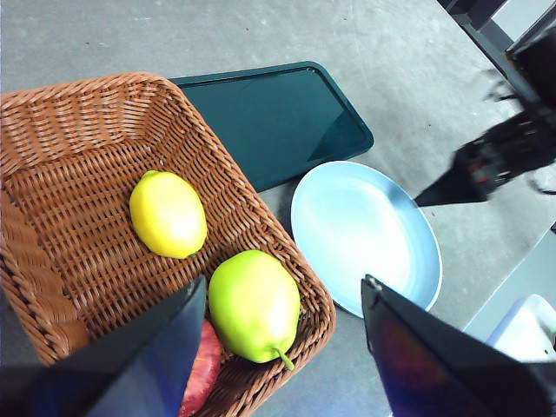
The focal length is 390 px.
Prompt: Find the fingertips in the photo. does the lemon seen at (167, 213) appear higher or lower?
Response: The lemon seen at (167, 213) is higher in the photo.

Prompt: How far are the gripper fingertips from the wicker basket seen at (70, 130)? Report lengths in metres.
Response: About 0.295 metres from the wicker basket seen at (70, 130).

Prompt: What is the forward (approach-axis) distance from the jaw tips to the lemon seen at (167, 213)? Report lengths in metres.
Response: About 0.167 metres.

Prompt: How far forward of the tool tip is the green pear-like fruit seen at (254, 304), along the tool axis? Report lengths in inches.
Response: The green pear-like fruit seen at (254, 304) is 4.8 inches ahead.

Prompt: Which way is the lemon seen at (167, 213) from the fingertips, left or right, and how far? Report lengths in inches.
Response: Estimate: 3.5 inches to the left.

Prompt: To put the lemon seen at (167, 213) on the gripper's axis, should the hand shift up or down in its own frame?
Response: In the gripper's own frame, the vertical direction toward the lemon seen at (167, 213) is down.

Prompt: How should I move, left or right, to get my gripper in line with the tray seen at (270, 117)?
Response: Easy: left.

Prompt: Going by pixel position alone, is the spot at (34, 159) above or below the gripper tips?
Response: In the picture, the spot at (34, 159) is above the gripper tips.

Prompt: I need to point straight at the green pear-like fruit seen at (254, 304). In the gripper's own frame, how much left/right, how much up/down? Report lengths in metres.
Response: The alignment correction needed for the green pear-like fruit seen at (254, 304) in gripper coordinates is 0.021 metres to the left and 0.088 metres down.

